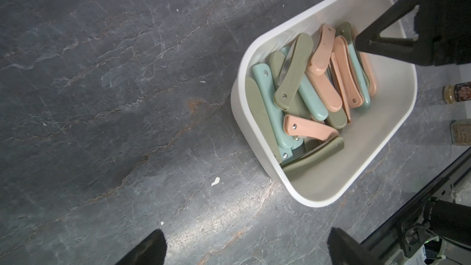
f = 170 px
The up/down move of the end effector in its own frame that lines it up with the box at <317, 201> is 37 millimeters down.
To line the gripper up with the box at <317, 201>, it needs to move 68 millimeters to the right.
